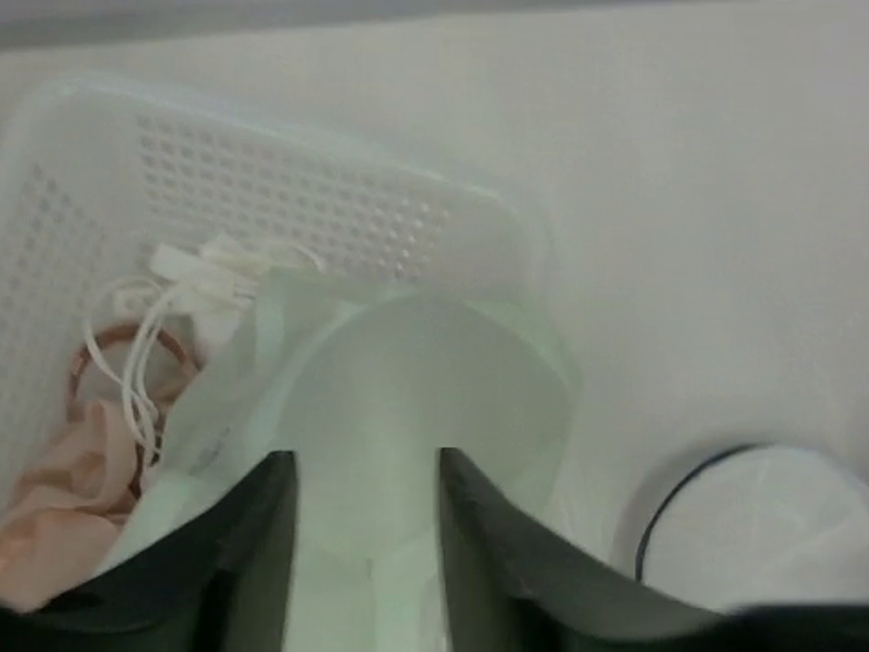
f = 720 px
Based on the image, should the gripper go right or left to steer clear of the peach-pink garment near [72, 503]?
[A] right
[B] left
A
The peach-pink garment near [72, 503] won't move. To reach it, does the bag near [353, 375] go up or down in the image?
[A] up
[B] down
B
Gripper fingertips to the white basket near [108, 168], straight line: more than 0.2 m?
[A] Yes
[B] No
A
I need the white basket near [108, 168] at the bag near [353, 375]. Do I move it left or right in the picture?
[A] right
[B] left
A
